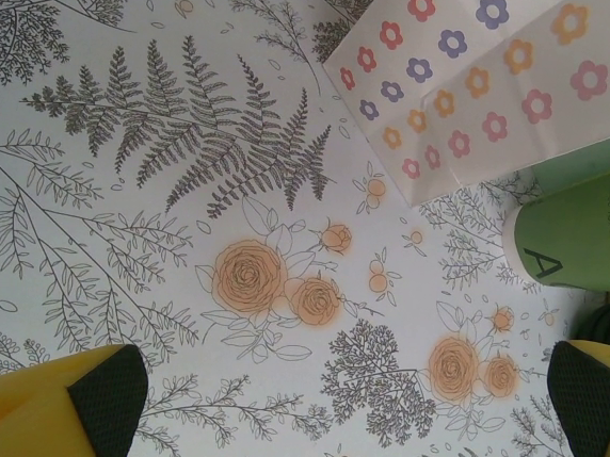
Q1. How deep is the green cup @ [591, 237] relative to the fingertips, in the gripper's pointing direction? No need to be exact.
A1. Around 140 millimetres to go.

Q2. right shift needed to reach the green cup @ [591, 237]?
A2. Yes.

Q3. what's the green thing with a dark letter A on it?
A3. It looks like a green cup with a pale rim, lying on its side.

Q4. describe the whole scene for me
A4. The camera looks down at a white surface printed with dark ferns, leafy sprigs and orange roses. A white item with rows of colorful little flowers sits at the upper right, with a green cup below it at the right edge. Two yellow gripper fingers with dark pads show at the bottom corners, with nothing between them.

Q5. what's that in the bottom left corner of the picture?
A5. That's one of the gripper's fingers, yellow with a dark pad.

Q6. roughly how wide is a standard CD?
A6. A standard CD is about 12 cm across.

